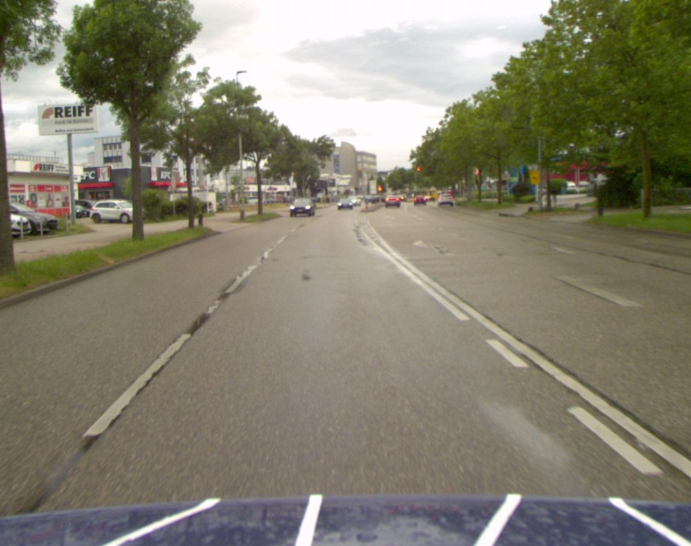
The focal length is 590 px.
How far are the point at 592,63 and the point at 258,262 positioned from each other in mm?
16790

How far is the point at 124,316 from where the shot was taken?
8.58 metres

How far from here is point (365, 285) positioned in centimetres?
1091

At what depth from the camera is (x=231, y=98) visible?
903 inches

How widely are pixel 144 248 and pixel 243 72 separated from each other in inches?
1004

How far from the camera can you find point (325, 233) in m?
25.2

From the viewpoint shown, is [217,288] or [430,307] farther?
[217,288]

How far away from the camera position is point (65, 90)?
17.3m

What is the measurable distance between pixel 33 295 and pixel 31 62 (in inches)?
218

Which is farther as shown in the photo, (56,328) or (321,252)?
(321,252)

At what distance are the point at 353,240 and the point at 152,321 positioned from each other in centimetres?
1408

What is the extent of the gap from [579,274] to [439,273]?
276cm

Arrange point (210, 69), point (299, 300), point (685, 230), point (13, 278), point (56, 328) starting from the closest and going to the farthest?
point (56, 328) → point (299, 300) → point (13, 278) → point (685, 230) → point (210, 69)

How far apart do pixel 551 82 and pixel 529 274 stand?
590 inches

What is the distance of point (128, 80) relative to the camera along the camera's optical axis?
54.0 ft

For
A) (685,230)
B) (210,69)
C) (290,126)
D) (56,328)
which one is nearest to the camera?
(56,328)

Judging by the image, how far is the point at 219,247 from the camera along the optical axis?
19852 mm

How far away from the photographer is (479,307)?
858cm

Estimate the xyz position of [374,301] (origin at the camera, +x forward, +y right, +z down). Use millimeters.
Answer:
(9254, 421, 418)

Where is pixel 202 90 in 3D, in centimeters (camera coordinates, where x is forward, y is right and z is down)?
(2474, -637, -803)

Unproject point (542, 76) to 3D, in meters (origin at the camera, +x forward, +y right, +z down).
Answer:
(26.59, 8.97, -9.07)

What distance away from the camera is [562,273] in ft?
39.4

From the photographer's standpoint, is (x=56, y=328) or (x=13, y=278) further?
(x=13, y=278)
